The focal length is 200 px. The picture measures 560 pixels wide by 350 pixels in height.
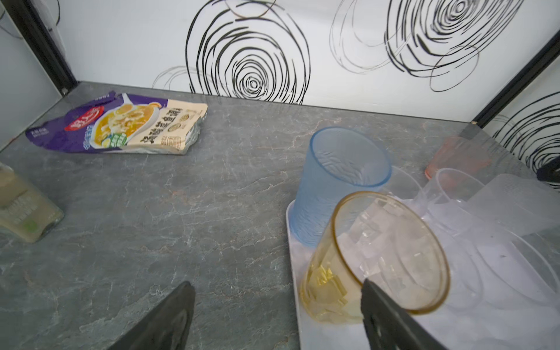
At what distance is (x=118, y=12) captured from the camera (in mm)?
409

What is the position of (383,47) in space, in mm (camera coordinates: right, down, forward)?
(266, -307, 497)

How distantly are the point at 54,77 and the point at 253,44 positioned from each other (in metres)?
0.453

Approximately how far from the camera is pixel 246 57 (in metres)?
0.487

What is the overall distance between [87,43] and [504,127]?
116.1cm

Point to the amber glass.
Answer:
(375, 257)

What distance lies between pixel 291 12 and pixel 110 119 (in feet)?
1.380

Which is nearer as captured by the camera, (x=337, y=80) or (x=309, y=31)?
(x=309, y=31)

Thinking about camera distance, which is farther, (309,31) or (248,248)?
(309,31)

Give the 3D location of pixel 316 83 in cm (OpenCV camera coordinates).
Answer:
(10.5, -24.3, 54.5)

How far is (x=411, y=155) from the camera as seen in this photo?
1.524ft

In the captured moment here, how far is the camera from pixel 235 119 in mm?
441

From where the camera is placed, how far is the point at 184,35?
44.7 centimetres

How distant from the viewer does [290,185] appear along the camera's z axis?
13.62 inches

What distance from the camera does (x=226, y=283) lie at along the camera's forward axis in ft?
0.765

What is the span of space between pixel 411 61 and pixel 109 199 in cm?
72.1

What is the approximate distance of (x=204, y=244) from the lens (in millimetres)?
258

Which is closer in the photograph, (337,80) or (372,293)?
(372,293)
